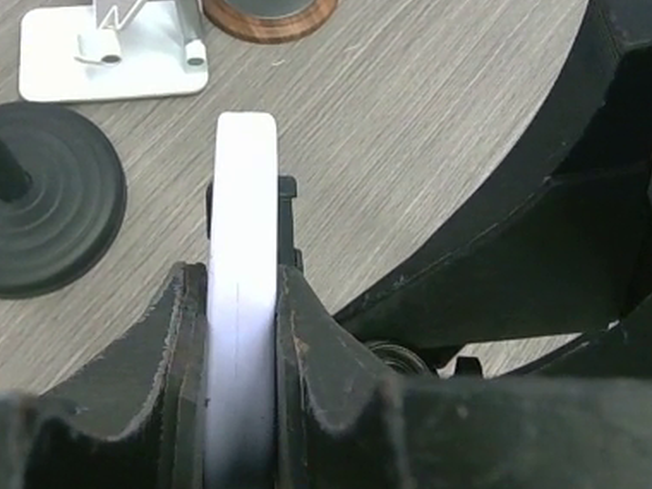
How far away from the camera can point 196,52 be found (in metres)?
0.37

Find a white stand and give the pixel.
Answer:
(126, 24)

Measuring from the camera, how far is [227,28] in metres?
0.40

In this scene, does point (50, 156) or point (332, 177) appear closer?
point (50, 156)

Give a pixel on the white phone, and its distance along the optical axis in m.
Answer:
(244,196), 0.125 m

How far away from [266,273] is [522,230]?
2.47 inches

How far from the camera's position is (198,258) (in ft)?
1.18

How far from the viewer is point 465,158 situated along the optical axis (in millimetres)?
399

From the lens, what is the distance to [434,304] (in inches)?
6.88

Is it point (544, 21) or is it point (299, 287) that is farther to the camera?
point (544, 21)

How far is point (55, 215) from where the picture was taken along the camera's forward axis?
33.8 cm

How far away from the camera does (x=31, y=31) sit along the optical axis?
1.240 ft

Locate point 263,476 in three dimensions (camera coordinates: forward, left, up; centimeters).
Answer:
(11.1, 1.0, -3.7)

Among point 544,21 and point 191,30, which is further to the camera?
point 544,21

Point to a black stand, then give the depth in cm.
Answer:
[21,196], 33.5 cm

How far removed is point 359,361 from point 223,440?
31 mm

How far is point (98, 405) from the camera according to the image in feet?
0.24

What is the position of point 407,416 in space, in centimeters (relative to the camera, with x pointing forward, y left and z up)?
(3.7, -0.4, -0.9)

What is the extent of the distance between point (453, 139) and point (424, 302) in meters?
0.24

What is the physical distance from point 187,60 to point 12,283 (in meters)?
0.15
